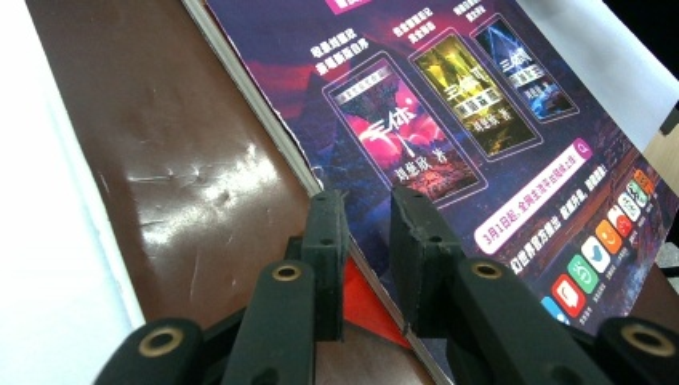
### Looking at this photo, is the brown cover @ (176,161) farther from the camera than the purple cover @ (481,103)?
no

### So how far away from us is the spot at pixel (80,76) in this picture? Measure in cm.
10.5 cm, roughly.

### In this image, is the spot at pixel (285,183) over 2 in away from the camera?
yes

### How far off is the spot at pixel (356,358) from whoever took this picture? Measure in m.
0.093 m, roughly.

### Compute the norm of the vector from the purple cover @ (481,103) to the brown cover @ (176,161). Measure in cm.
11.6 cm or so.

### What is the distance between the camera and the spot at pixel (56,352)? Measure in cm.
It's roughly 8.3 cm from the lens.

